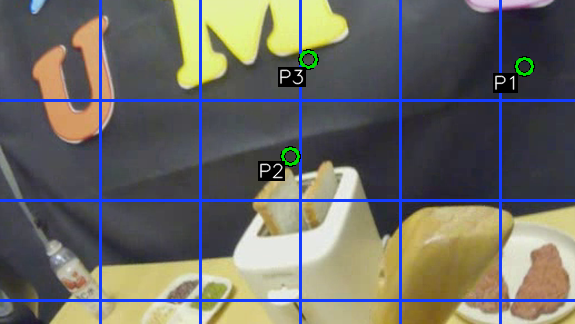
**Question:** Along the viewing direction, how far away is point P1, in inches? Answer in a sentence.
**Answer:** The camera sees point P1 at a depth of 20.0 inches.

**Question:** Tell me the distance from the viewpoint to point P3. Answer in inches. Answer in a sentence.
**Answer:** The distance between the camera and point P3 comes out to 25.2 inches.

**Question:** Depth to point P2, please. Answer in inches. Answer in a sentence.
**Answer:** Relative to the camera, point P2 sits at a depth of 27.3 inches.

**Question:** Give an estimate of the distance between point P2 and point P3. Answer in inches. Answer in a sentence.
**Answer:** The 3D distance between point P2 and point P3 comes to 8.3 inches.

